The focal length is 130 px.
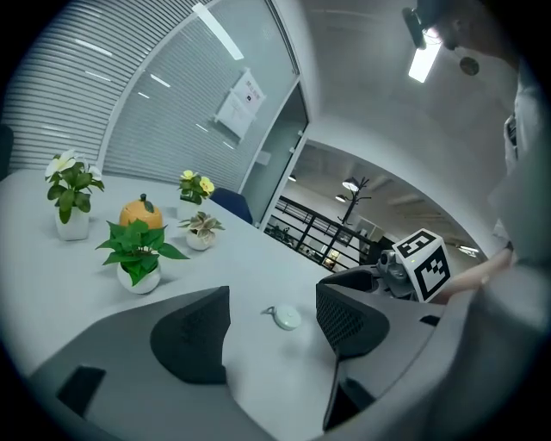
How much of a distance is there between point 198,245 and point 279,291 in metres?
0.21

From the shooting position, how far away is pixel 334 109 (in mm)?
1773

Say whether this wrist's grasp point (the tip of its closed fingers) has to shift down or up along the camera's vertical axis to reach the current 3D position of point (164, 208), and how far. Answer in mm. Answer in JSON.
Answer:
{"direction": "up", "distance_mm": 103}

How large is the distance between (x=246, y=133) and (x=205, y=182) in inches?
35.96

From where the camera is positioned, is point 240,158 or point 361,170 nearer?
point 240,158

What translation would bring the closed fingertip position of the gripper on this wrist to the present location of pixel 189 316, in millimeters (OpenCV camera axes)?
(-48, -9, -63)

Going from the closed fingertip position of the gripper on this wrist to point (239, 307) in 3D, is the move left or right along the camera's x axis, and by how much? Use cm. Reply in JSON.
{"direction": "left", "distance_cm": 6.6}

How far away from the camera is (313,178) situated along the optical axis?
3434 millimetres

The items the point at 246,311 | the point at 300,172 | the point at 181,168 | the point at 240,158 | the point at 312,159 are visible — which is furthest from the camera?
the point at 300,172

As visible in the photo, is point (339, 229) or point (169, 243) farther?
point (339, 229)

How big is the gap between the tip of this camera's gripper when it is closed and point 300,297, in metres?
0.22

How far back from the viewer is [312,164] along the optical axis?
316.1 centimetres

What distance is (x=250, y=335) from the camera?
152 millimetres

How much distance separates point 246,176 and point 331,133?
1765 mm

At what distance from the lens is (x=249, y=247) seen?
0.42 metres

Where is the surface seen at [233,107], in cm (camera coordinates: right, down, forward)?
(-29.0, -83.6, 73.0)

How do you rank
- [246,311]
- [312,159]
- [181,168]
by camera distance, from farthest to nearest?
[312,159], [181,168], [246,311]

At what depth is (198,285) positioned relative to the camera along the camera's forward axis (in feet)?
0.64

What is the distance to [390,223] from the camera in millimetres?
3147

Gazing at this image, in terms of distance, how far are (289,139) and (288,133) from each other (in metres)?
0.13

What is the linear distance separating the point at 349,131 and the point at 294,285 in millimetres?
2561

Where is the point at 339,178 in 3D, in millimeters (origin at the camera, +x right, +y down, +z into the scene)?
(1774, -1206, 3207)

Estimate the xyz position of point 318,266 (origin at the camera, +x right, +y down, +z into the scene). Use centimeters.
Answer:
(19.1, 18.6, 52.3)

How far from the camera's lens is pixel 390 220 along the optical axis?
3.14m

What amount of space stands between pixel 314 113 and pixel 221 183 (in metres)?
2.01

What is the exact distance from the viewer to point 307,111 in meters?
1.60
